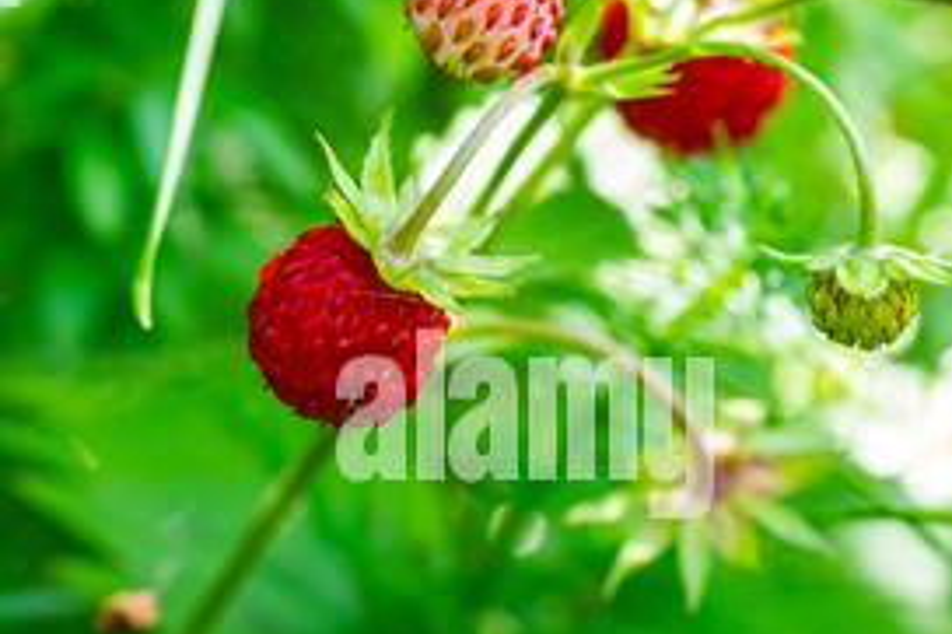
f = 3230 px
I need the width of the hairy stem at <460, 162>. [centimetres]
0.1 cm
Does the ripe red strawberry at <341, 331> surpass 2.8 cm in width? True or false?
False
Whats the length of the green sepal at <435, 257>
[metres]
0.013 m
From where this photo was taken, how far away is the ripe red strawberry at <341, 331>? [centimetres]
18.3 cm
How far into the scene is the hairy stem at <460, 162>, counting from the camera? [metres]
0.182 m
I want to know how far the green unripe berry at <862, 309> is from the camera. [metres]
0.187 m
